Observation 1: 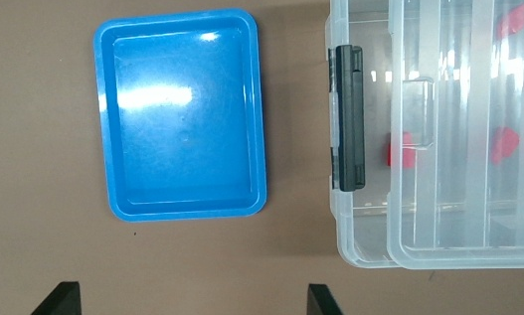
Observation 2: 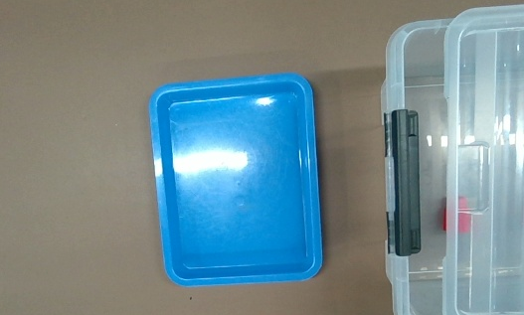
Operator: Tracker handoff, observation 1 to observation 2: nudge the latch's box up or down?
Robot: Down.
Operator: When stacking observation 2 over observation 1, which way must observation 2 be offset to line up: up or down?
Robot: Up.
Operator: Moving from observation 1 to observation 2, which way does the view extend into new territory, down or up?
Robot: Up.
